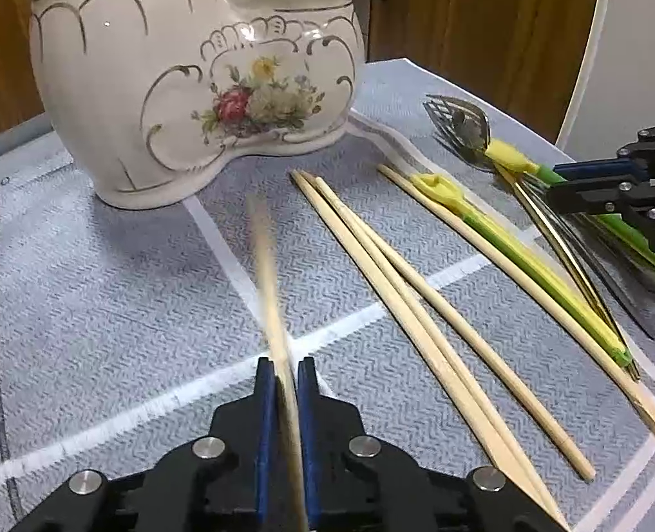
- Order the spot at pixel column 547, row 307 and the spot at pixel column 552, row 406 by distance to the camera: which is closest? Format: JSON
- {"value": "spot at pixel column 552, row 406"}
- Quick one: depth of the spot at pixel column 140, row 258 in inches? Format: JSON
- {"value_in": 6.4}
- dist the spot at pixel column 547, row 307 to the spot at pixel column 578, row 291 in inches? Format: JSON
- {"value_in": 1.0}
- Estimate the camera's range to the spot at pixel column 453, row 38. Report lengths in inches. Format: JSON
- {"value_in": 20.0}
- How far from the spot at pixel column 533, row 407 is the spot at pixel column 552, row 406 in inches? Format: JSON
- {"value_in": 0.4}
